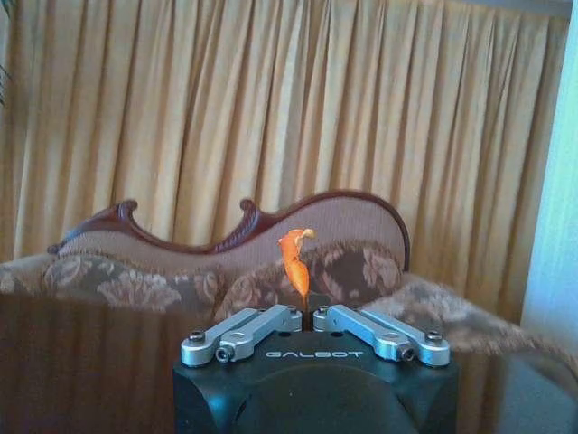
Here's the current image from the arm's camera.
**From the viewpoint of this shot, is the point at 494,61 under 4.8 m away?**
yes

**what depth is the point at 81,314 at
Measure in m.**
approximately 0.462 m

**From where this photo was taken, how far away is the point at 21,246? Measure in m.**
approximately 2.133 m

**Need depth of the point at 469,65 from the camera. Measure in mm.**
approximately 2242 mm

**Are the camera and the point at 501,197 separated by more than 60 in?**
yes

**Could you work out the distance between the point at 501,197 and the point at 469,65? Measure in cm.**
approximately 87.6 cm

